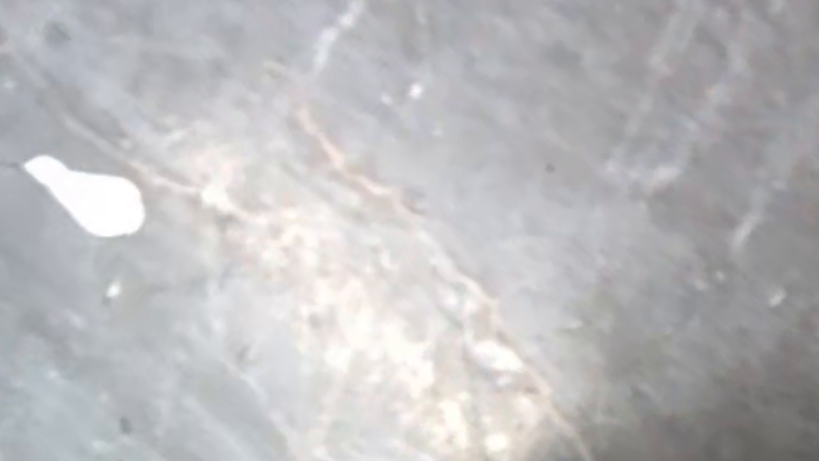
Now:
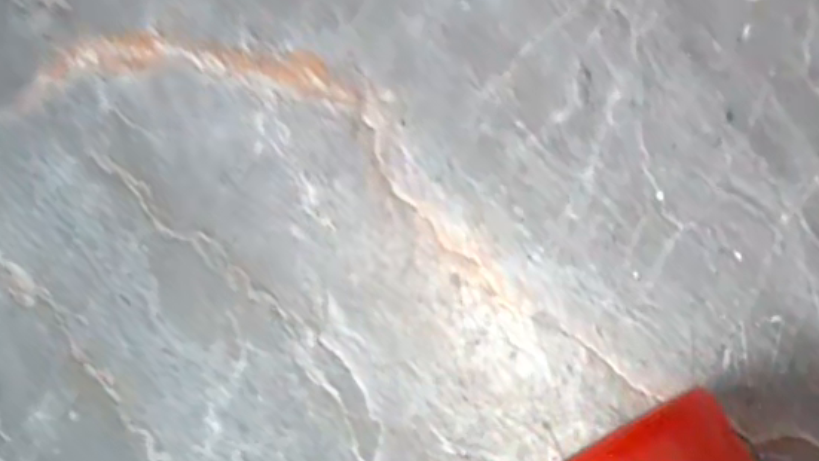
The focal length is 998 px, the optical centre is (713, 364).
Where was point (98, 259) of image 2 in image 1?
out of view
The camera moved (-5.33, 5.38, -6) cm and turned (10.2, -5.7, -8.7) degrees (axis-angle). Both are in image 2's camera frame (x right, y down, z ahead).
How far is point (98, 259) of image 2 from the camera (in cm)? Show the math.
In image 1: out of view, so can't triangulate
Depth by eye ≈ 20.0 cm
